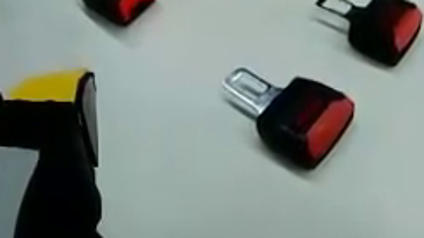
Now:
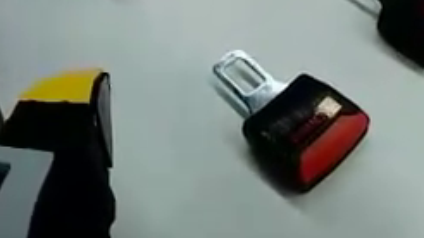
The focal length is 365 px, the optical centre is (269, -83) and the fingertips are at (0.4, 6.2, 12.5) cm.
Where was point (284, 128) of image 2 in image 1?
[289, 118]
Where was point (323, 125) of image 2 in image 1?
[319, 111]
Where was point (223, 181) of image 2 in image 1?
[244, 170]
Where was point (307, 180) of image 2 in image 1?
[315, 154]
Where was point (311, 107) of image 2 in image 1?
[307, 100]
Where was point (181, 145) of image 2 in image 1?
[204, 147]
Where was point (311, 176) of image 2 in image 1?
[317, 151]
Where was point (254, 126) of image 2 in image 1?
[264, 122]
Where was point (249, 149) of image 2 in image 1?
[261, 140]
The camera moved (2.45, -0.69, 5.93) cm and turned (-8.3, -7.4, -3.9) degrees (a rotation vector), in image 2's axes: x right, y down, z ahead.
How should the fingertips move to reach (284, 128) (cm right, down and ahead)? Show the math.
Match in image 1: (289, 118)
Lens distortion: significant, but it mostly cancels in the depth
Corrected for the turn = (289, 118) rotated by (8.3, 7.4, 3.9) degrees = (323, 58)
Disparity in y = 58 - 128 = -70 px
Pixels from centre = 58 - (-83) = 141 px
Depth = (focal length * move down - pixels from centre * move ahead) / disparity = (365 * (-0.69) - 141 * 5.93) / (-70) = (-251.85 - 836.13) / (-70) = -1087.98 / (-70) = 15.5 cm
Right of the camera ~ 0.8 cm
Down from the camera ~ 10.1 cm
Offset = (right, down, depth) - fingertips = (0.8, 10.1, 15.5) - (0.4, 6.2, 12.5) = (0.4, 3.9, 3.0) cm
Between the fingers? no
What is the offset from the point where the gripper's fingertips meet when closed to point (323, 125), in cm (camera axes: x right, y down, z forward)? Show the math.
Match in image 1: (319, 111)
Lens distortion: significant, but it mostly cancels in the depth
Corrected for the turn = (319, 111) rotated by (8.3, 7.4, 3.9) degrees = (352, 55)
Disparity in y = 55 - 125 = -70 px
Pixels from centre = 55 - (-83) = 138 px
Depth = (focal length * move down - pixels from centre * move ahead) / disparity = (365 * (-0.69) - 138 * 5.93) / (-70) = (-251.85 - 818.34) / (-70) = -1070.19 / (-70) = 15.3 cm
Right of the camera ~ 2.6 cm
Down from the camera ~ 9.9 cm
Offset = (right, down, depth) - fingertips = (2.6, 9.9, 15.3) - (0.4, 6.2, 12.5) = (2.2, 3.7, 2.8) cm
Between the fingers? no
